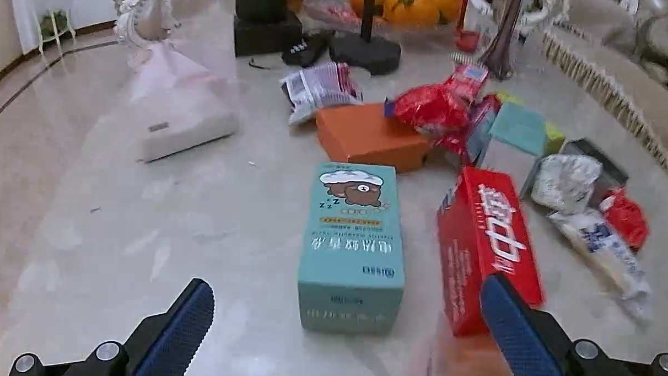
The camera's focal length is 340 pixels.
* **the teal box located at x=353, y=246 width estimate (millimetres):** 46
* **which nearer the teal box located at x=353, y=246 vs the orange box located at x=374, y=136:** teal box
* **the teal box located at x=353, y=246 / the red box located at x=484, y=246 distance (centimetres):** 7
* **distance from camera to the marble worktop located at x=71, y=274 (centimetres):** 17
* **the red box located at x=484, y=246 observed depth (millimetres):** 158
